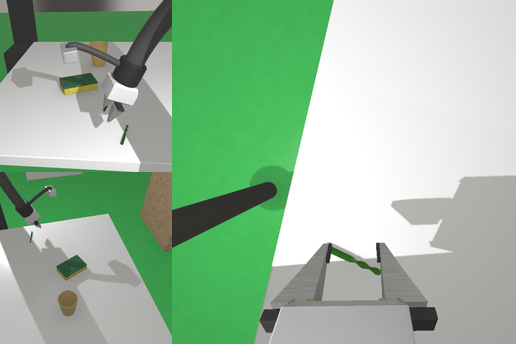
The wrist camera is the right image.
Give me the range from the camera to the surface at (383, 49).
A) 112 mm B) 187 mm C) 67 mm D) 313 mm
B) 187 mm
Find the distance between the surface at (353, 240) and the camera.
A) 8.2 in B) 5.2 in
A) 8.2 in
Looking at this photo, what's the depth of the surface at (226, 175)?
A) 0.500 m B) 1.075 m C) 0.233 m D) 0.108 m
B) 1.075 m
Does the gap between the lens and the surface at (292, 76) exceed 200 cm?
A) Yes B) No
B) No
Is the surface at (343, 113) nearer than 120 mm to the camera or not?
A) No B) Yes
A) No
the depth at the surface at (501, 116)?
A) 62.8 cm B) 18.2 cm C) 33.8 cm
B) 18.2 cm
